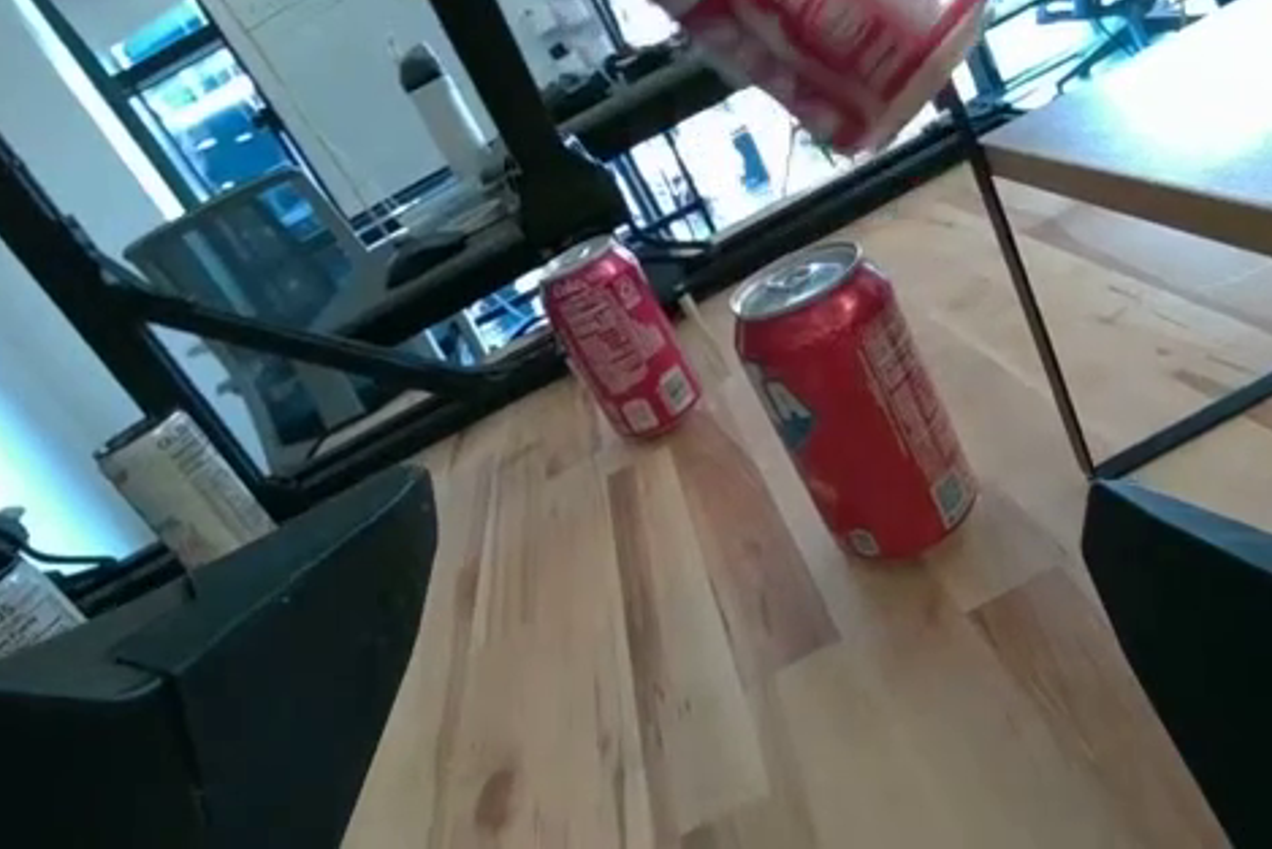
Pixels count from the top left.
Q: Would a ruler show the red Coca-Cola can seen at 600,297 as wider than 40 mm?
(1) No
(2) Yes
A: (2) Yes
